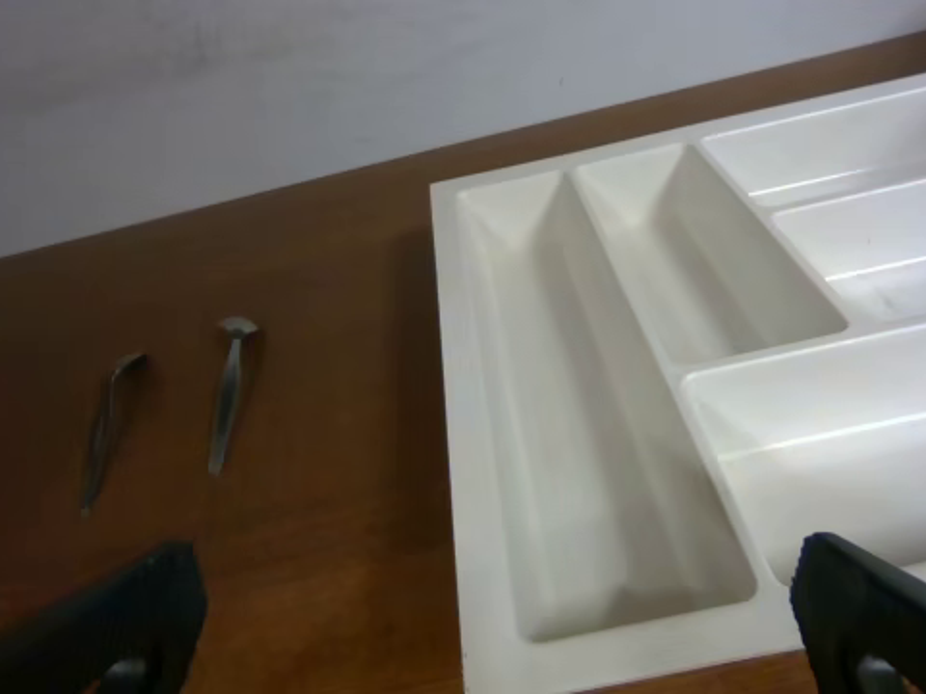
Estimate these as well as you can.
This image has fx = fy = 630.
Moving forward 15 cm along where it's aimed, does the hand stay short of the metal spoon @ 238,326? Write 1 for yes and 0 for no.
1

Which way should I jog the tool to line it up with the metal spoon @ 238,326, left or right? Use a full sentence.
The metal spoon @ 238,326 lies to the gripper's left.

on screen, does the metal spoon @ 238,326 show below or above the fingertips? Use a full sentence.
The metal spoon @ 238,326 appears above the fingertips in the image.

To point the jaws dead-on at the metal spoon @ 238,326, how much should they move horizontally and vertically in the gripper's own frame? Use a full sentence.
The gripper should go 18.2 cm left and 10.2 cm down.

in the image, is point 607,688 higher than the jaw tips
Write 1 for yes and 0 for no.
0.

